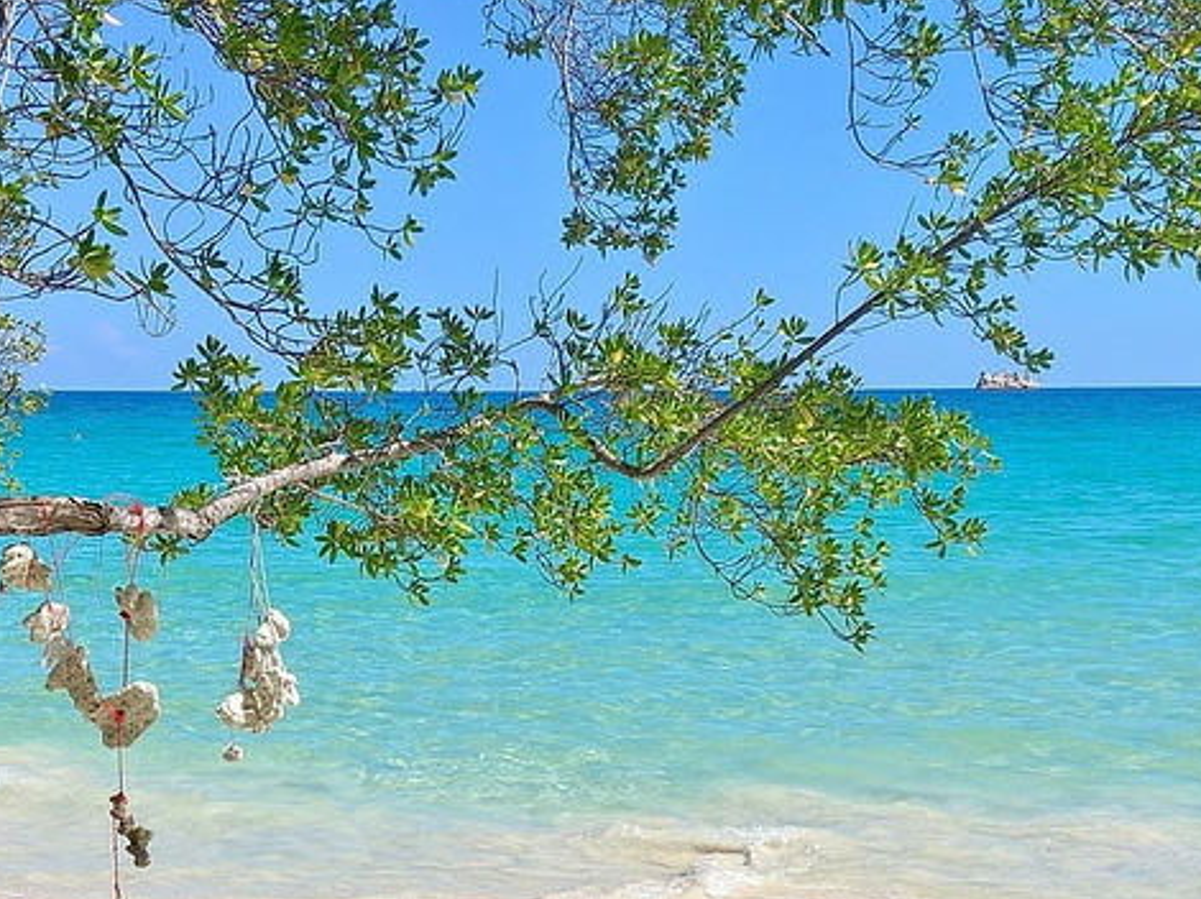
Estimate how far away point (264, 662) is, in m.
3.96
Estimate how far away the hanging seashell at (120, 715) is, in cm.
404.3
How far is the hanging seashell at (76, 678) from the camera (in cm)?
394.7
